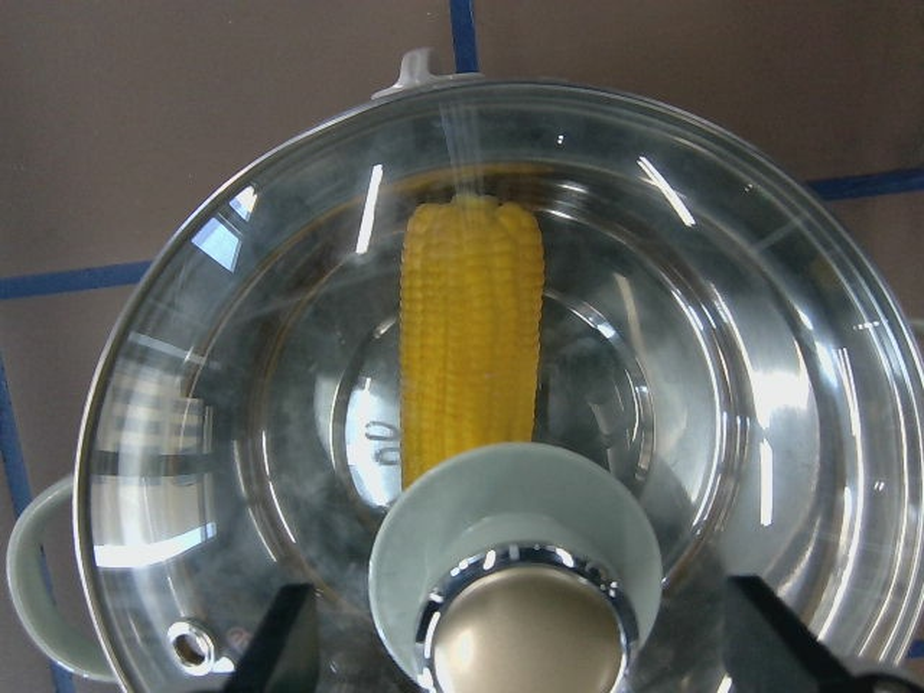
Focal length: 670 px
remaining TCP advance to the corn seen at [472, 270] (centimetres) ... 6.6
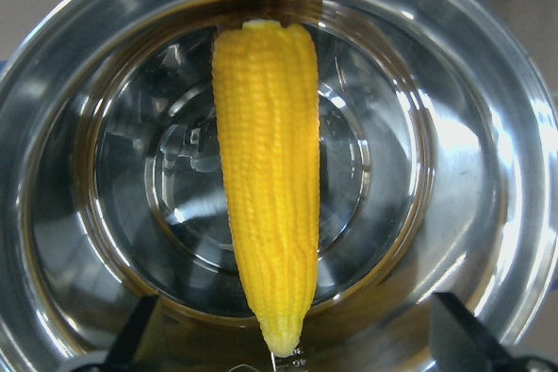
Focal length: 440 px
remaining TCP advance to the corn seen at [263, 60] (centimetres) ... 3.5
